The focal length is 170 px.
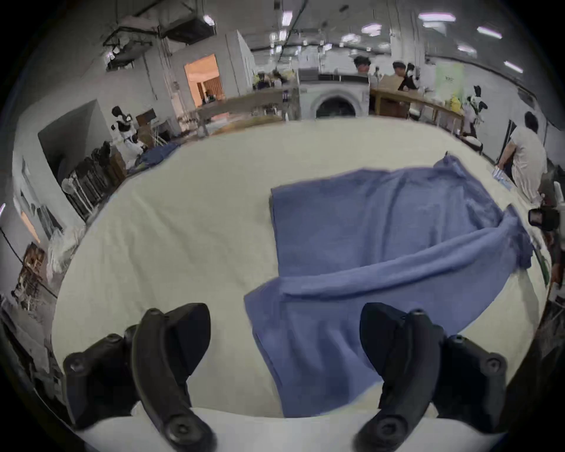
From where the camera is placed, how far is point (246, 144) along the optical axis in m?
0.56

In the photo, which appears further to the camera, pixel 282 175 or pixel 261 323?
pixel 282 175

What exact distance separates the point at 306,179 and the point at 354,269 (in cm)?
22.2

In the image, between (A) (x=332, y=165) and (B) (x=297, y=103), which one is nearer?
(A) (x=332, y=165)

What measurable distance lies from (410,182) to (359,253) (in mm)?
226

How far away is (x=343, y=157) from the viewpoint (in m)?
0.40

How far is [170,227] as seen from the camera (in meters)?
0.29

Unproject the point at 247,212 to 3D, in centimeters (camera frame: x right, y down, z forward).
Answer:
(-6.1, -2.5, 29.1)

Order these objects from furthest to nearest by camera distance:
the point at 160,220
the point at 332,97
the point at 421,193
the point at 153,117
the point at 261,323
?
1. the point at 153,117
2. the point at 332,97
3. the point at 160,220
4. the point at 421,193
5. the point at 261,323

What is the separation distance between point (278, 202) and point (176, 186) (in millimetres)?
339

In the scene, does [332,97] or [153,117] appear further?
[153,117]

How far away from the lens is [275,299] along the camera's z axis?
0.18 metres

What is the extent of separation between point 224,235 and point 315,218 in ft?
0.48

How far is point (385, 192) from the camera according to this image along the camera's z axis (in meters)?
0.26

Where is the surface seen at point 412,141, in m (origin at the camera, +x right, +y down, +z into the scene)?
(0.528, -0.348, 0.492)

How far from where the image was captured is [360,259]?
0.19m

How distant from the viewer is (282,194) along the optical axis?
27.9 centimetres

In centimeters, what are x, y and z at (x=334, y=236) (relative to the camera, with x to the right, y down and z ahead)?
(7.1, 1.4, 22.1)

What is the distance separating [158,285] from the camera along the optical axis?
20.5 centimetres

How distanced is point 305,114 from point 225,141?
0.80 m

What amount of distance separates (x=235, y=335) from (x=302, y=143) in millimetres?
530

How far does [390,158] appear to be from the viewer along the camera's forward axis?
1.269 feet

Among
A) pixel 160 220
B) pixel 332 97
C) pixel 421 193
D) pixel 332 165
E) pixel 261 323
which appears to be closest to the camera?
pixel 261 323
